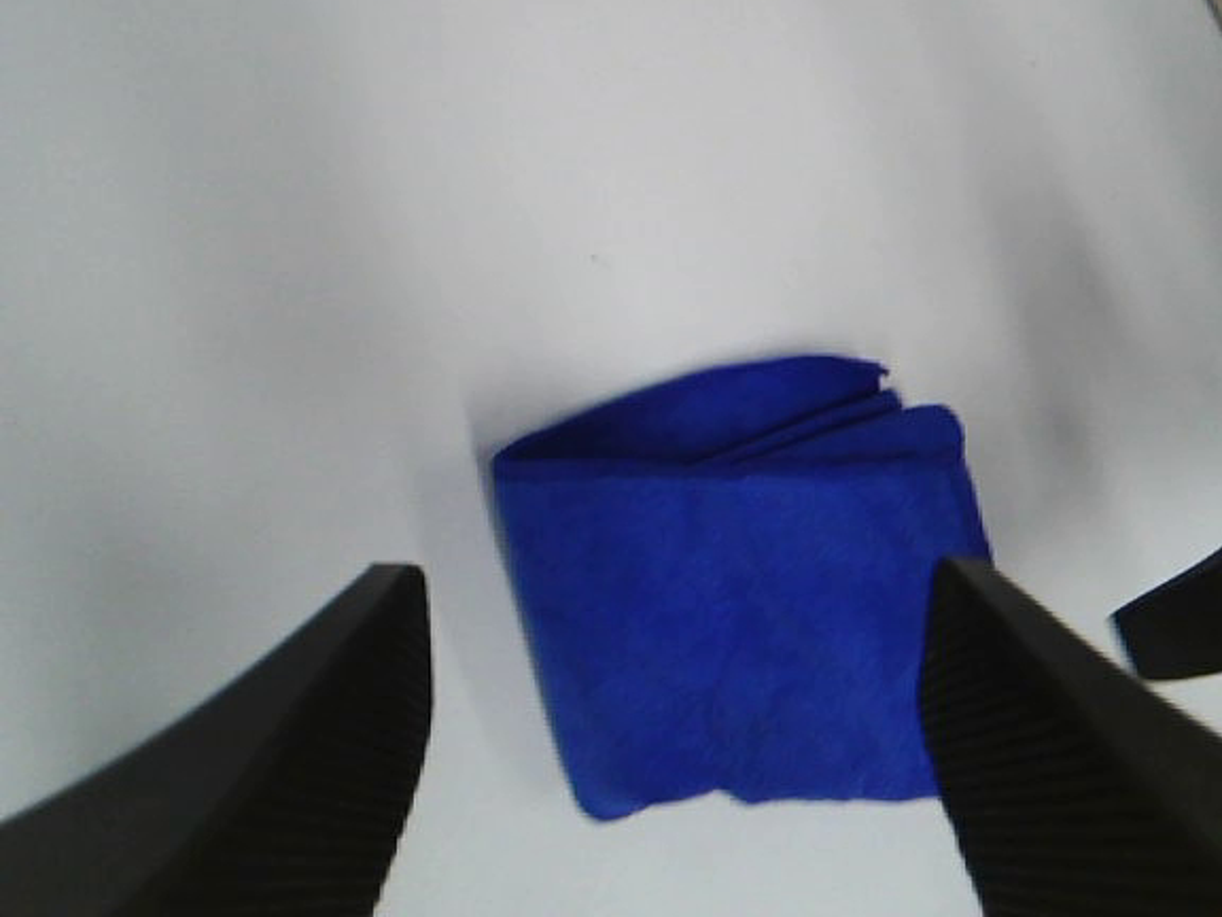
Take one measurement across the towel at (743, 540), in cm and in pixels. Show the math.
Real size ≈ 14.2 cm
Edges: (718, 368), (782, 799)
Apparent size = √((782 - 718)² + (799 - 368)²) = 436 px
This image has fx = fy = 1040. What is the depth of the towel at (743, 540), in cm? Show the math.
Depth = focal length · real size / apparent size = 1040 · 14.2 / 436 = 33.9 cm
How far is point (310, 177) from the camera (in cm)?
33.2
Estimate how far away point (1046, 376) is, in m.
0.439
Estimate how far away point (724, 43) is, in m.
0.403
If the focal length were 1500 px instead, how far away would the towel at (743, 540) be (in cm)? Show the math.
Depth = focal length · real size / apparent size = 1500 · 14.2 / 436 = 48.9 cm
